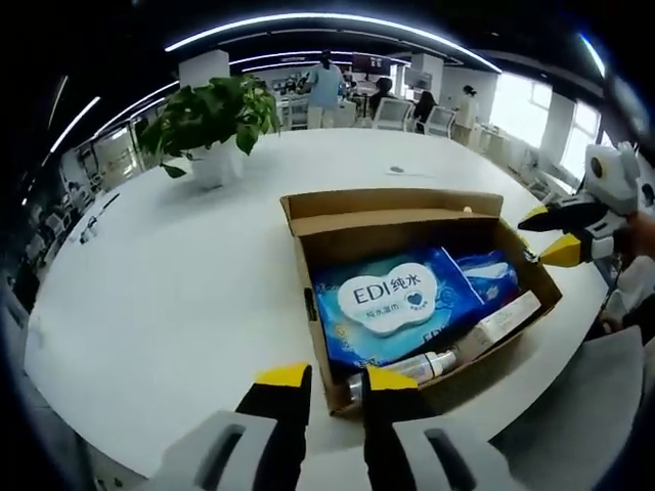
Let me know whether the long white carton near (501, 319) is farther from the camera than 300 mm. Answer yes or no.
no
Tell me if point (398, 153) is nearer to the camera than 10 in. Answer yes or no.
no
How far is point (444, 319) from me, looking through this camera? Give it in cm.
19
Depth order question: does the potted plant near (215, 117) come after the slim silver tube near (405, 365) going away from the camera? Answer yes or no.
yes
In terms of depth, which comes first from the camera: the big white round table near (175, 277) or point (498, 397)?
point (498, 397)
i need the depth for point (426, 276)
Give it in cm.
23
